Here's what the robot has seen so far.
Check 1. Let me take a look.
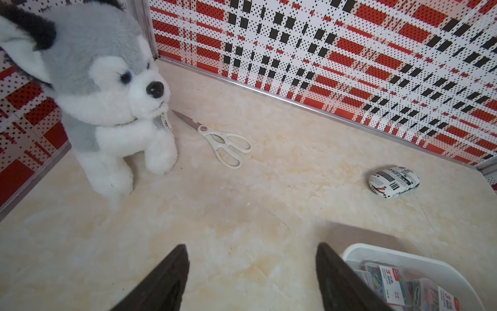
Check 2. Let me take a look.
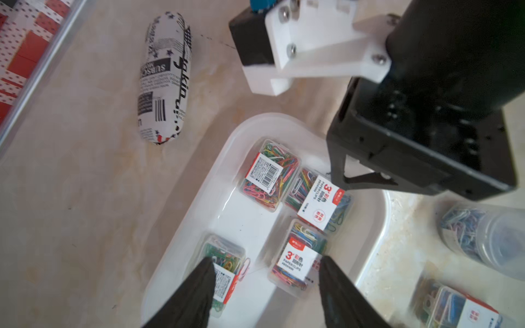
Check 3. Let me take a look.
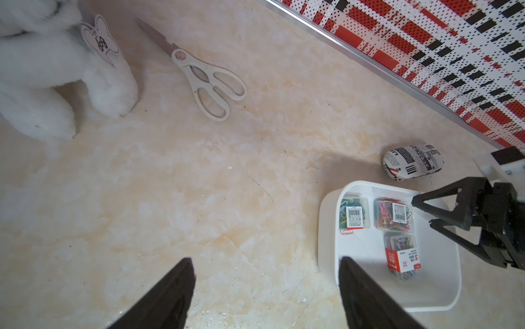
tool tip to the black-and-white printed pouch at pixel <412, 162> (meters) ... 0.393
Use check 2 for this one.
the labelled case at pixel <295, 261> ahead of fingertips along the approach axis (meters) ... 0.070
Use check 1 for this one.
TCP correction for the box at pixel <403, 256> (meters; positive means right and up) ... [+0.246, -0.178]
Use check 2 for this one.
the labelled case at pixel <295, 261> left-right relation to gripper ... right
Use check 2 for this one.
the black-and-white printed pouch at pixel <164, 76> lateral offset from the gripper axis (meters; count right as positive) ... -0.117
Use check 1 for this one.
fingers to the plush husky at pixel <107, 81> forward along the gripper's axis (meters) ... 0.115
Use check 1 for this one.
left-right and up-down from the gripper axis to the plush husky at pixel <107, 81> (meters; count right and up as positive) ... [-0.136, +0.070]
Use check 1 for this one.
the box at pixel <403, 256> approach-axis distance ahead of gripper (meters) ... 0.119
